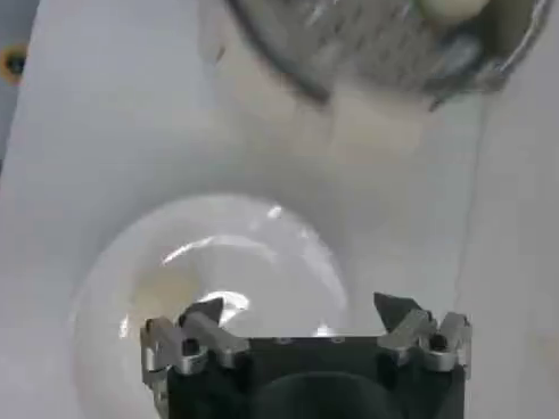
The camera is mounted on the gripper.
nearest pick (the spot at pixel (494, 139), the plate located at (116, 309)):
the plate located at (116, 309)
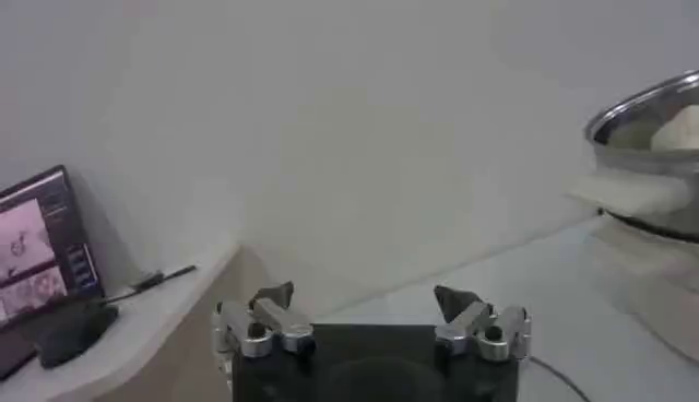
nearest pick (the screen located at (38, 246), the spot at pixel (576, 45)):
the spot at pixel (576, 45)
